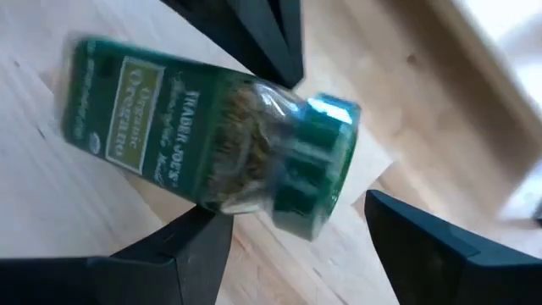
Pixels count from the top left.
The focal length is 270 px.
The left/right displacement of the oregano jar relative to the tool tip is 2.8cm left.
